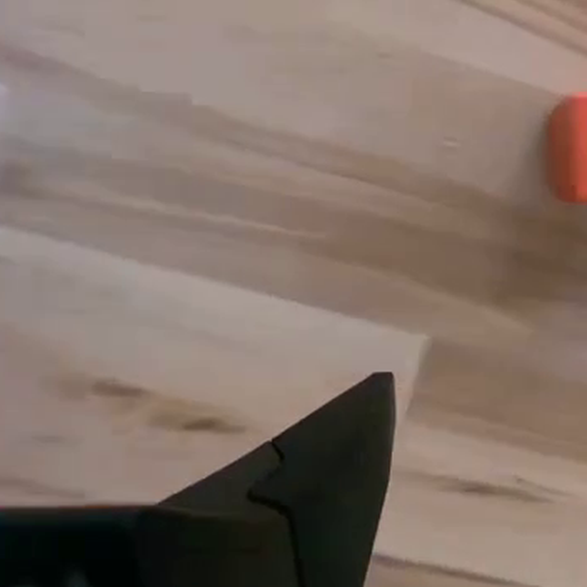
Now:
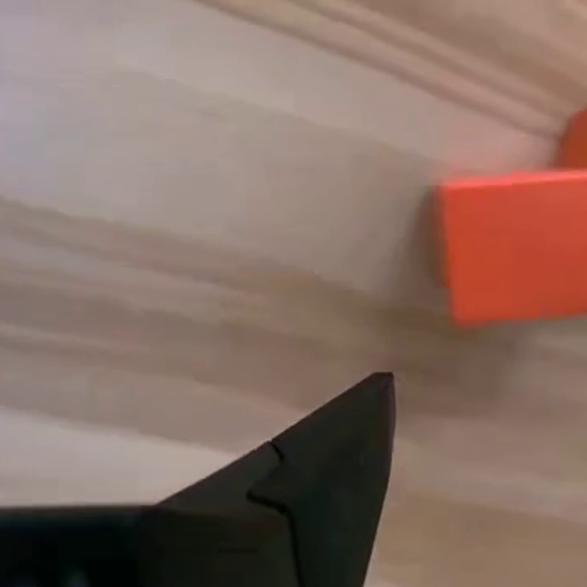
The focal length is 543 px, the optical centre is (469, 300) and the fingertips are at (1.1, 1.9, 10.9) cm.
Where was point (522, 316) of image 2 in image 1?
out of view
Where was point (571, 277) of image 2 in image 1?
out of view
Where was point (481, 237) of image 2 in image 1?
out of view
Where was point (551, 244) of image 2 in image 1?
out of view
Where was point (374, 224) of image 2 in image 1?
[505, 140]
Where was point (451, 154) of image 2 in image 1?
[567, 86]
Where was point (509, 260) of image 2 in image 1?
out of view
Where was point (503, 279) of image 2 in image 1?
out of view
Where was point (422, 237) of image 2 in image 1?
[542, 150]
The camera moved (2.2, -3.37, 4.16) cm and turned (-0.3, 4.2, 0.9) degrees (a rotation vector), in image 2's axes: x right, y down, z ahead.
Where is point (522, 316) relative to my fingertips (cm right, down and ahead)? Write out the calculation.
Match in image 1: out of view, so can't triangulate
Depth ≈ 11.1 cm
Right of the camera = (x − centre x) × depth / focal length = (522 − 469) × 11.1 / 543 = 1.1 cm
Down from the camera = (y − centre y) × depth / focal length = (316 − 300) × 11.1 / 543 = 0.3 cm
From the fingertips = (right, down, depth) − fingertips = (1.1, 0.3, 11.1) − (1.1, 1.9, 10.9) = (0.0, -1.6, 0.2) cm
Between the fingers? maybe
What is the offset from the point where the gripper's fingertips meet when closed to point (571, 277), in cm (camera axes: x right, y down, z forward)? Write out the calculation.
Match in image 1: out of view, so can't triangulate
Depth ≈ 11.1 cm
Right of the camera = (x − centre x) × depth / focal length = (571 − 469) × 11.1 / 543 = 2.1 cm
Down from the camera = (y − centre y) × depth / focal length = (277 − 300) × 11.1 / 543 = -0.5 cm
From the fingertips = (right, down, depth) − fingertips = (2.1, -0.5, 11.1) − (1.1, 1.9, 10.9) = (1.0, -2.4, 0.2) cm
Between the fingers? no
